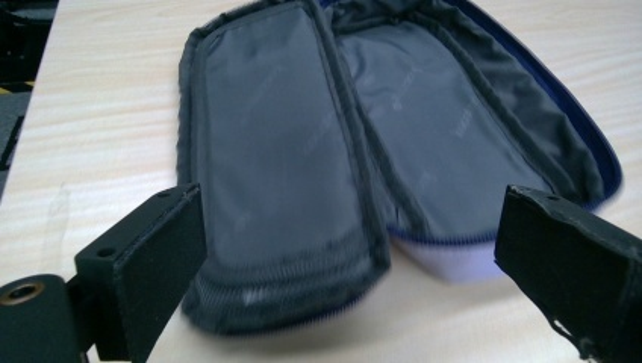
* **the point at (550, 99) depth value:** 10 inches
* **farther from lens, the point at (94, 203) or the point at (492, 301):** The point at (94, 203)
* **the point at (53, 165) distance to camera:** 8 inches
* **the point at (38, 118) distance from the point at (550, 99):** 15 inches
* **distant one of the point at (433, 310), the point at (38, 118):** The point at (38, 118)
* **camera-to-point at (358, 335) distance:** 6 inches
